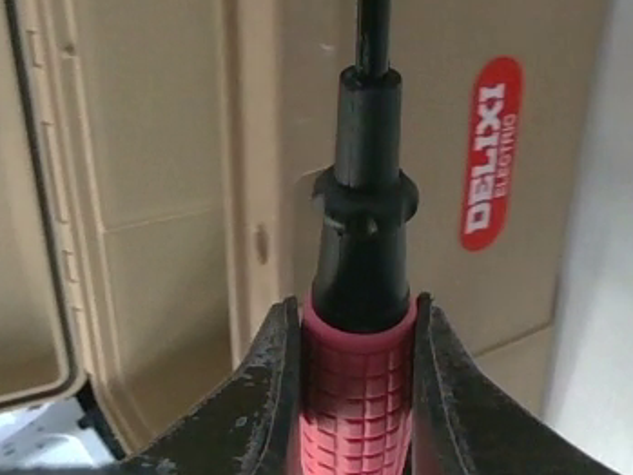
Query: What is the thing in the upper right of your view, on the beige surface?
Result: It is a red rounded logo with white lettering that reads DELIXI, with ELECTRIC in smaller red letters beside it.
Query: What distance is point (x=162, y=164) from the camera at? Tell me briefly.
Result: It's about 444 mm away.
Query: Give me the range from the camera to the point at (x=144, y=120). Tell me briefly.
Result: The point at (x=144, y=120) sits about 428 mm away.
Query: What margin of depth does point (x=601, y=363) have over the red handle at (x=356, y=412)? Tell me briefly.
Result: 222 mm farther.
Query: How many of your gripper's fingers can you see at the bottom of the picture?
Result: I can see two gripper fingers.
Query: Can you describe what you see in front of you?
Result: My dark gripper is holding a tool with a red, grid-textured grip and a black upper part. Behind it are beige, box-like surfaces, one with a red and white logo. A pale surface runs along the right side.
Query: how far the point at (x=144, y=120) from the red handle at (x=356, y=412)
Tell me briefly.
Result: ~323 mm
